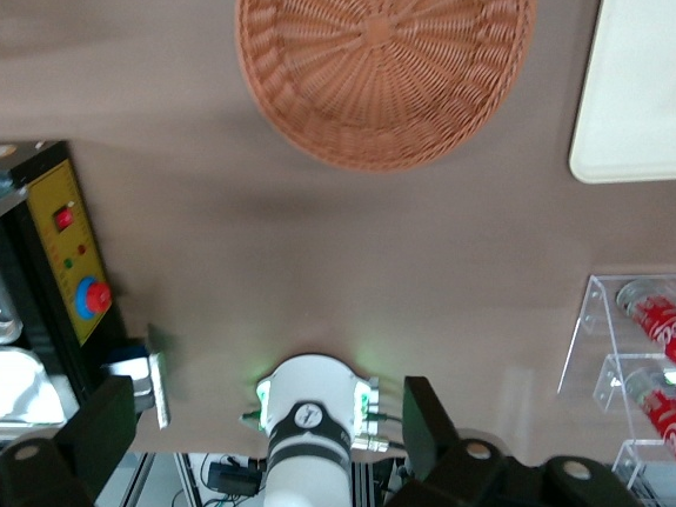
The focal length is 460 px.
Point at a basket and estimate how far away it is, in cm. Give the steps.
Location: (385, 48)
Opposite edges: (240, 59), (522, 59)
Apparent span = 522 - 240 = 282 px
True span ≈ 28.5 cm
Depth = focal length × true span / apparent span = 460 × 28.5 / 282 = 46.5 cm
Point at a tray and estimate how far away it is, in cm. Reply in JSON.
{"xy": [640, 89], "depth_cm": 51.2}
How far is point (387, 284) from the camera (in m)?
0.66
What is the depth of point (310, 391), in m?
0.67
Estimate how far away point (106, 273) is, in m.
0.69
